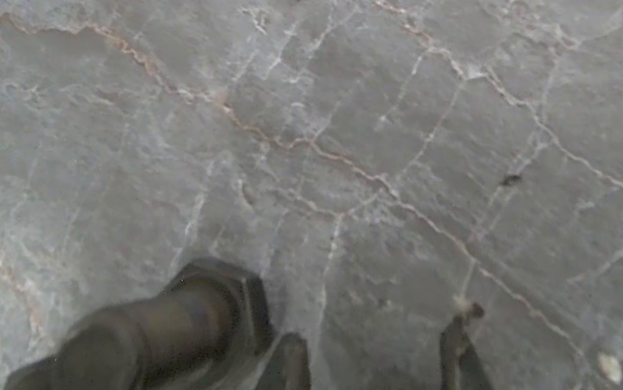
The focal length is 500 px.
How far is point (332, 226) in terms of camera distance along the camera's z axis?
11.7 cm

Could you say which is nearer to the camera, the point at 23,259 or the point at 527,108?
the point at 527,108

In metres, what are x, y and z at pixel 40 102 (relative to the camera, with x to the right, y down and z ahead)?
(-0.075, -0.025, 0.147)

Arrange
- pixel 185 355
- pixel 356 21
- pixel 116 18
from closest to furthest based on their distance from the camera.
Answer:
pixel 185 355 → pixel 356 21 → pixel 116 18

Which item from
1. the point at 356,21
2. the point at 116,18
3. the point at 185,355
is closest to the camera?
the point at 185,355

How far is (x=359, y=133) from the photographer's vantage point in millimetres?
117

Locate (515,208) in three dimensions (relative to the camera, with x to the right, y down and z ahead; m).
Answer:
(0.044, 0.002, 0.105)

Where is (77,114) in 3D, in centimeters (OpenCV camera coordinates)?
(-6.3, -2.2, 14.2)

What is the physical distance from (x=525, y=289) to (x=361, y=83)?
0.055 meters

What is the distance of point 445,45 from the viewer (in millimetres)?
111

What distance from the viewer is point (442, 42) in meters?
0.112

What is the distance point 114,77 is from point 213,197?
0.146 feet

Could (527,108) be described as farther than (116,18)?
No

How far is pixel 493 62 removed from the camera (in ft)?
0.354

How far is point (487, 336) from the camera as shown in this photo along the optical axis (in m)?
0.105

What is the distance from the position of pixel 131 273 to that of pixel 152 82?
45mm

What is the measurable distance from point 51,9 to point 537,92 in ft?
0.450

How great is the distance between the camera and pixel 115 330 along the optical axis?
86 millimetres

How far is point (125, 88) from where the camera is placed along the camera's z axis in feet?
0.454

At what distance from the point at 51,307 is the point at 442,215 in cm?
9.9

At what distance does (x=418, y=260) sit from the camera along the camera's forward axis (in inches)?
4.36

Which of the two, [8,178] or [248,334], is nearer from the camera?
[248,334]
